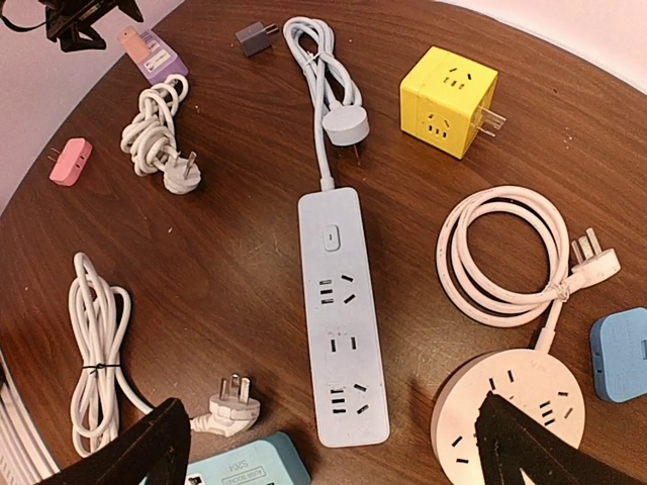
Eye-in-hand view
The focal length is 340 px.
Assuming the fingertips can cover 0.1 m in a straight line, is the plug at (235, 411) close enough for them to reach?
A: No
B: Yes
A

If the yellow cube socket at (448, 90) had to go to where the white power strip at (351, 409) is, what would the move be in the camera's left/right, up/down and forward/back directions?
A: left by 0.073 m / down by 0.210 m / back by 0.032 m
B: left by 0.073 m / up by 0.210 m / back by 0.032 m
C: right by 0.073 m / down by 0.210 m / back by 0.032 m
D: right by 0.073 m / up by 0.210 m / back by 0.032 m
A

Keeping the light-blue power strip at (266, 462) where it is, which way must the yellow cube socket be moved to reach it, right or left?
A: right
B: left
B

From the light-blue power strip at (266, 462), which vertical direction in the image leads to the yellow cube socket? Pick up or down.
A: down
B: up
B

